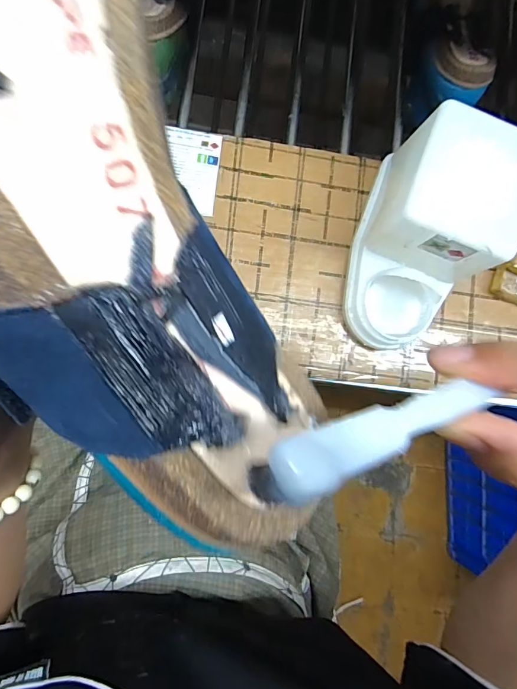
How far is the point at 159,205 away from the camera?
0.305ft

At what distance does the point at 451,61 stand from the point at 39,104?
0.495 m

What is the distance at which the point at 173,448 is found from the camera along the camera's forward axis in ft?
0.309

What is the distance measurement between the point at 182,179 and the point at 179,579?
1.198 feet

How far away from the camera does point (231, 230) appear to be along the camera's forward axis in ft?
1.302

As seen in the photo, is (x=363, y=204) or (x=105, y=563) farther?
(x=363, y=204)

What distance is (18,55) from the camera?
0.065 m

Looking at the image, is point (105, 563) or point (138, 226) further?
point (105, 563)

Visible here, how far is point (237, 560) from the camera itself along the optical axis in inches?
14.03

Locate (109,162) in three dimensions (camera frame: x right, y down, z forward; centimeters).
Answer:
(-3.2, -3.8, 8.1)

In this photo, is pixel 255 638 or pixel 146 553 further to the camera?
pixel 146 553

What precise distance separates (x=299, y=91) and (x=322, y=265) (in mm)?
226

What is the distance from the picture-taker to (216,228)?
1.287 ft

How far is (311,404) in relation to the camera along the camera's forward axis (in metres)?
0.127

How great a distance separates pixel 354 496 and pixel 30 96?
129.5cm

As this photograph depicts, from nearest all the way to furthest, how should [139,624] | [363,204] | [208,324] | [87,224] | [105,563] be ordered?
[87,224]
[208,324]
[139,624]
[105,563]
[363,204]

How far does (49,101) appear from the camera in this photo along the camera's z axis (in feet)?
0.231

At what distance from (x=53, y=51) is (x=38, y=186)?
0.081 feet

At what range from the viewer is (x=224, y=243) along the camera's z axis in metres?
0.393

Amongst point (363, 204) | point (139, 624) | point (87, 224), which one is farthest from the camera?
point (363, 204)

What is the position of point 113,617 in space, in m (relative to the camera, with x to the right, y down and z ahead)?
(-0.088, 0.163, 0.234)

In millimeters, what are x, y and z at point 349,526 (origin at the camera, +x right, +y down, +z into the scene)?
(259, 537, 1218)

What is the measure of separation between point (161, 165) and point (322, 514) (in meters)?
0.473
